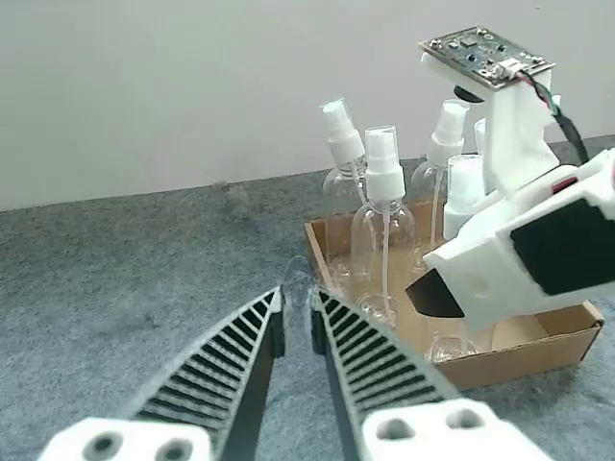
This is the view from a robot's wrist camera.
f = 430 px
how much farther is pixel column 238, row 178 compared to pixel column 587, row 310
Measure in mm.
233

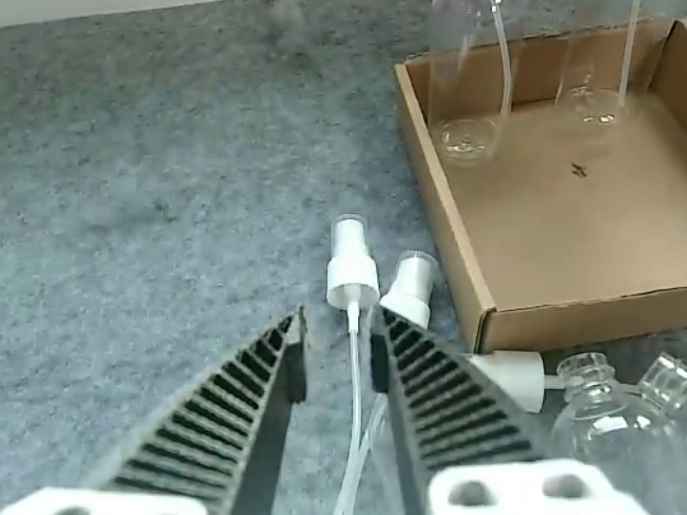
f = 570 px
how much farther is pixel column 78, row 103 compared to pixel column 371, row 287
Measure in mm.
112

